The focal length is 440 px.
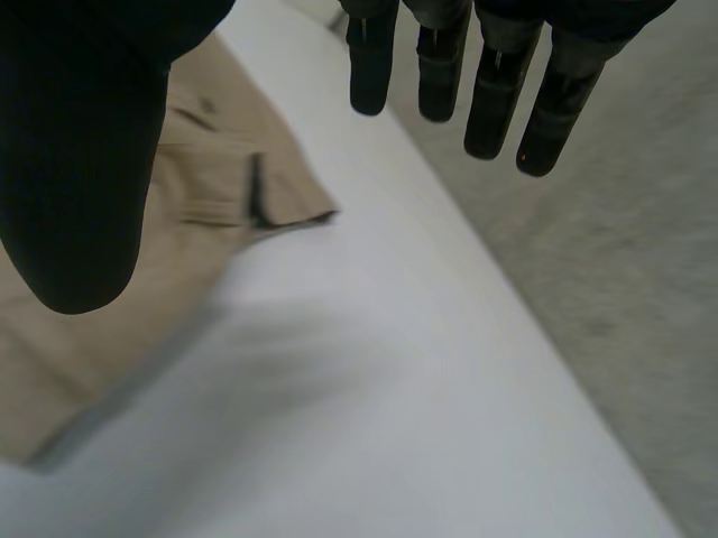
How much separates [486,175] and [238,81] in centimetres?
44.4

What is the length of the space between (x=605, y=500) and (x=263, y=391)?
43.1 cm

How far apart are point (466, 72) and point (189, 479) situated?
737 mm

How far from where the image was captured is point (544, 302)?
670 millimetres

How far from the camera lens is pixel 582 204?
0.64 metres

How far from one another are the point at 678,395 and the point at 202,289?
0.60m

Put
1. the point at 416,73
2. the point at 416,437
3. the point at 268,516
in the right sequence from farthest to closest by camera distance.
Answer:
the point at 416,73 > the point at 416,437 > the point at 268,516

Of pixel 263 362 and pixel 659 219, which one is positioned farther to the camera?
pixel 659 219

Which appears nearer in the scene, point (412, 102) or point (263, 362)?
point (263, 362)

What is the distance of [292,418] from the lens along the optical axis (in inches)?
11.07

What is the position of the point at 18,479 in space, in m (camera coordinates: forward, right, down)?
(0.182, -0.140, 0.089)

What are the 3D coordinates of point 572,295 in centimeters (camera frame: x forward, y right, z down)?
(64.4, 31.9, 4.4)

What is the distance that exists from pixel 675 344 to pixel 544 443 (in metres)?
0.25

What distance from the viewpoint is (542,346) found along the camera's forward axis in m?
0.63

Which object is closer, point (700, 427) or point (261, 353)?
point (261, 353)

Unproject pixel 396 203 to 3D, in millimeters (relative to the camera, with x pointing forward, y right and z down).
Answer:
(593, 55, -83)

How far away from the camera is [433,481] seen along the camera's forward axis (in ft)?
1.07

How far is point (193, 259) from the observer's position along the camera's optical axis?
292 millimetres

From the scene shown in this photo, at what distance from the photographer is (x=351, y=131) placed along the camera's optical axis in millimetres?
649

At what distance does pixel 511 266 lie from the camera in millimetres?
704

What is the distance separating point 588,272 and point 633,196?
4.65 inches

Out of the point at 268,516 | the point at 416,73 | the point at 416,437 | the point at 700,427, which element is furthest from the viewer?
the point at 416,73

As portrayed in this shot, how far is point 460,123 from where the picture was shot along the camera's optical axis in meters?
0.76
